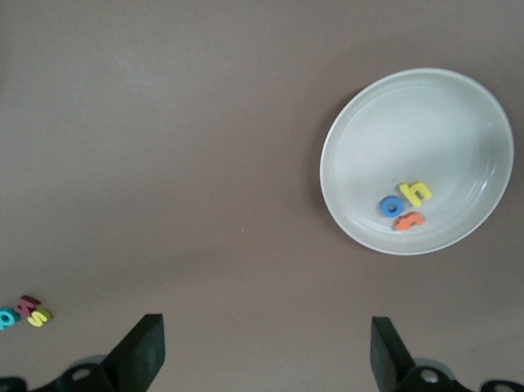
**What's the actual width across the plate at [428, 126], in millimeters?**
About 198 millimeters across.

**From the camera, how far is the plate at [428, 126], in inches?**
Maybe 14.5 inches.

